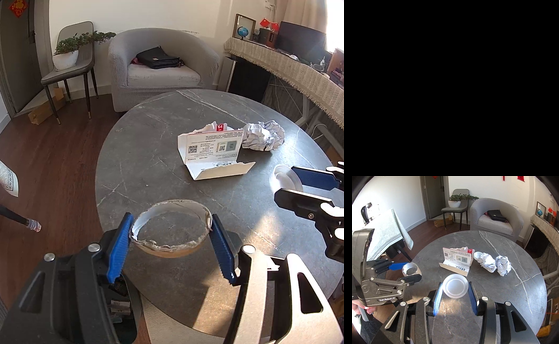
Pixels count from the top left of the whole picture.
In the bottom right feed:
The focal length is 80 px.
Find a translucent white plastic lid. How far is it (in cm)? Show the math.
Pixel: (454, 287)
Edges: (448, 296), (462, 275)
Apparent span = √((462 - 448)² + (296 - 275)²) = 25 px
Actual span ≈ 3.9 cm
Distance = focal length · actual span / apparent span = 80 · 3.9 / 25 = 12.5 cm
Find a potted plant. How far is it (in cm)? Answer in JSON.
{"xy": [455, 202], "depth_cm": 103.9}
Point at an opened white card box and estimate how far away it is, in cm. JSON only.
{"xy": [457, 260], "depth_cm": 20.2}
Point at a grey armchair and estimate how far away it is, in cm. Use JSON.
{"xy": [493, 225], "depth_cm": 81.3}
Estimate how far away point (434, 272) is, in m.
0.202
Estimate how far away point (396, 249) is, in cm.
103.9
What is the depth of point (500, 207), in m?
0.920
